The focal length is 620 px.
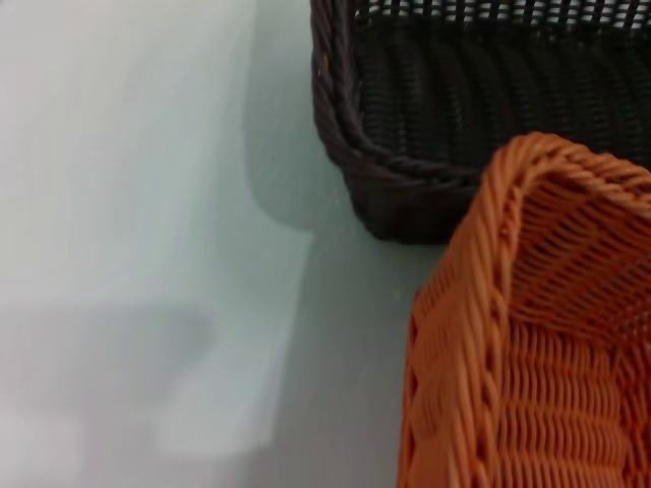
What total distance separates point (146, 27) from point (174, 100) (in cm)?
7.3

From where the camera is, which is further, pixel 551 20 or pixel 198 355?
pixel 551 20

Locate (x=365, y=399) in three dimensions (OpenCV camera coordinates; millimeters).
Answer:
(25, 82, 333)

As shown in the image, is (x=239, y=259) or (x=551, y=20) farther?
(x=551, y=20)

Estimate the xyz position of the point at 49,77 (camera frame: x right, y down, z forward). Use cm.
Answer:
(-17.7, -11.2, 41.2)

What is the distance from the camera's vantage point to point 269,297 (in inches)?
13.59

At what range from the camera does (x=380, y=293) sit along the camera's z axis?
0.36m

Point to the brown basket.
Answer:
[448,102]

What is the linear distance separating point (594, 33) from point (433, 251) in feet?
0.78

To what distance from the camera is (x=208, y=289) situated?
34.3cm

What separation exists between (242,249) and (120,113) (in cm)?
12.8

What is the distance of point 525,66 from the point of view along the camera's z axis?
45.3 cm

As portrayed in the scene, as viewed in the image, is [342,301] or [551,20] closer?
[342,301]

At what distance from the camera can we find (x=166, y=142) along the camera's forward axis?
0.38 metres

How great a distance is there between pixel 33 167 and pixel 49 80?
0.234ft

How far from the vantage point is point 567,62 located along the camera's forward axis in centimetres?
46.1

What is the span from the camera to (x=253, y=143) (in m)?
0.39

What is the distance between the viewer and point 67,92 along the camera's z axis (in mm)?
409

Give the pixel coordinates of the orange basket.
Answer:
(528, 347)
